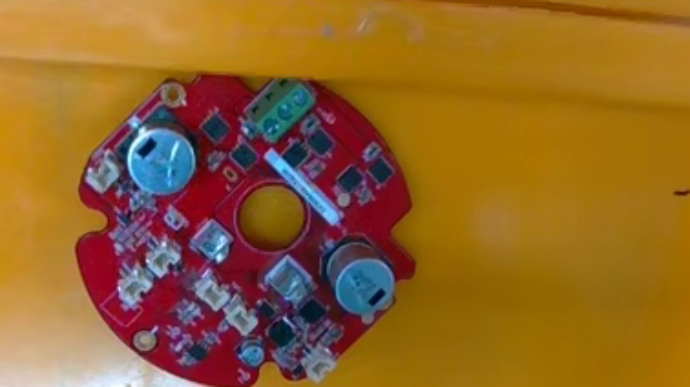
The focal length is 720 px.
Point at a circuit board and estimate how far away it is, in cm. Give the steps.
Position in the image: (170, 261)
Edges: (105, 225), (393, 241)
Span in the image = √((393 - 105)² + (241 - 225)²) = 288 px
True span ≈ 8.1 cm
Distance from the camera = focal length × true span / span in the image = 720 × 8.1 / 288 = 20.2 cm
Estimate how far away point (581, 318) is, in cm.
23.3
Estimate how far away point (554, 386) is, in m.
0.24
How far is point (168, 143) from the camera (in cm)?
17.2
